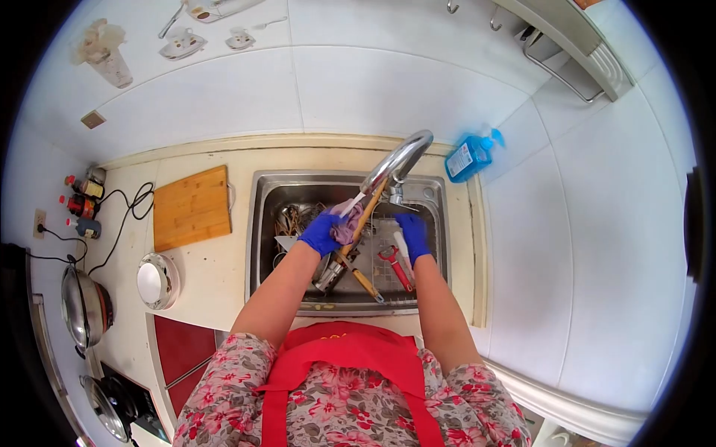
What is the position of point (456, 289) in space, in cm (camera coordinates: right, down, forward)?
(33.2, 20.2, 66.0)

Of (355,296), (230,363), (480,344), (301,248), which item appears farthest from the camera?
(355,296)

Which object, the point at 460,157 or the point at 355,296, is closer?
the point at 460,157

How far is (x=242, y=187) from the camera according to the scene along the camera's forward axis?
2.118 feet

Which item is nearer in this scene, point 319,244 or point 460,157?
point 319,244

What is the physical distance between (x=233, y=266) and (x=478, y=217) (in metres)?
0.776

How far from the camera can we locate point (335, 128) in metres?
0.634

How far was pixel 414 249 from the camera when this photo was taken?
496 mm

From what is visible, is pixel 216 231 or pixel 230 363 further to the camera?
pixel 216 231

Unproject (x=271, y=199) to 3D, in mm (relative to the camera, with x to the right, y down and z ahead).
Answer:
(-267, -88, 727)

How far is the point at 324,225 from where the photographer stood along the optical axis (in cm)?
45.2

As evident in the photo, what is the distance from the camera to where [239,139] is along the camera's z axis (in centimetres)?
60.9

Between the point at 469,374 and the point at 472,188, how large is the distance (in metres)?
0.635

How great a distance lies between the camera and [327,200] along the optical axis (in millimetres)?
837

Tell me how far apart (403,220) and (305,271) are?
0.274m

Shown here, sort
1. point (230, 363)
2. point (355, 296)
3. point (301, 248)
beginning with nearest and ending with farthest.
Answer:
1. point (230, 363)
2. point (301, 248)
3. point (355, 296)

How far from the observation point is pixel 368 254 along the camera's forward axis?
33.43 inches

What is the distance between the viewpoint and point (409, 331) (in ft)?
1.865

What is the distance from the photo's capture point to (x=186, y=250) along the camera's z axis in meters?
0.598

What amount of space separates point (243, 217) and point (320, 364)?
0.522 meters

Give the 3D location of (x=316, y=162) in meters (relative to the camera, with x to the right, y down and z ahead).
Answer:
(-0.110, -0.198, 0.693)

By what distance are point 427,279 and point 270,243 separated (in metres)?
0.514

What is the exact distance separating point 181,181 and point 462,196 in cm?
97.8
